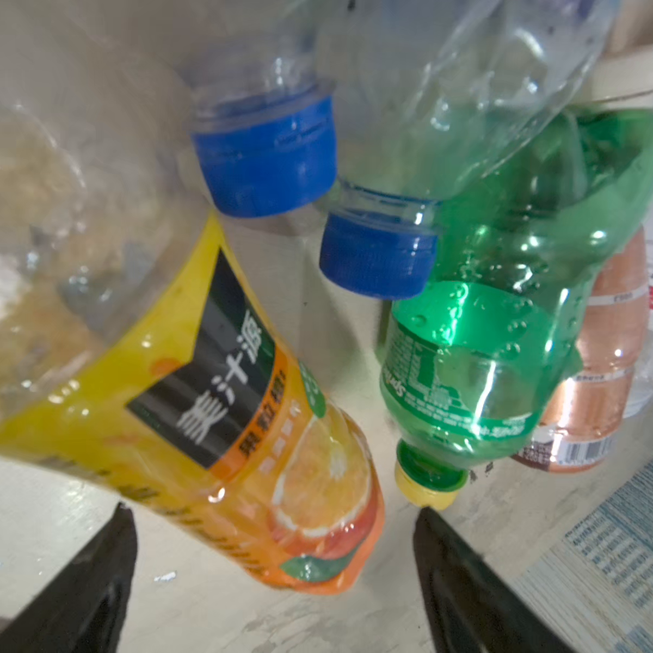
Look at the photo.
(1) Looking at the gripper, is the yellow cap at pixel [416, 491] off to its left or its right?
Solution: right
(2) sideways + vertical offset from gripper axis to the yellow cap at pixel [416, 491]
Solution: right 63 mm / down 53 mm
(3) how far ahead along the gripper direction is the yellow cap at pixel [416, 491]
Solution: 52 mm
